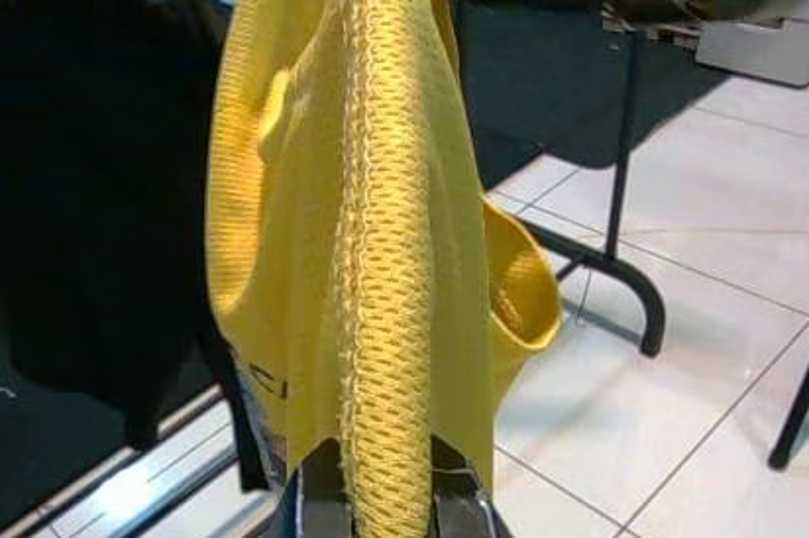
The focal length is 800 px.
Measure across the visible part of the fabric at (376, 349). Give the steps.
Actual size ≈ 7.7 cm
Opposite edges: (248, 387), (557, 296)
Size in pixels = sqrt((557 - 248)^2 + (387 - 296)^2) = 322 px
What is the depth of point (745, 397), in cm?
117.1
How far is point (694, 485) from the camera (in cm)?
107.4
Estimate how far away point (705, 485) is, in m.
1.07
